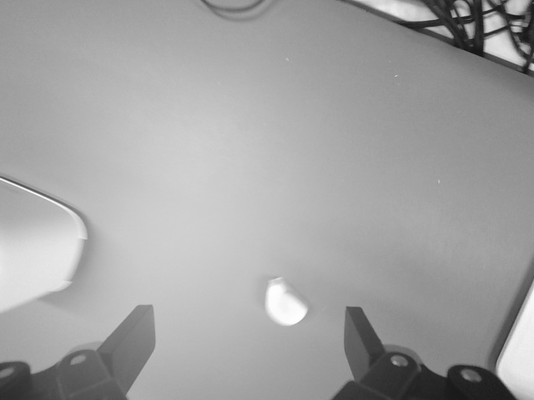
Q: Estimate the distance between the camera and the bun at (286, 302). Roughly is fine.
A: The bun at (286, 302) has a depth from the camera of 18 inches.
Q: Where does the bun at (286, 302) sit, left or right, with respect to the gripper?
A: The bun at (286, 302) lies to the gripper's right.
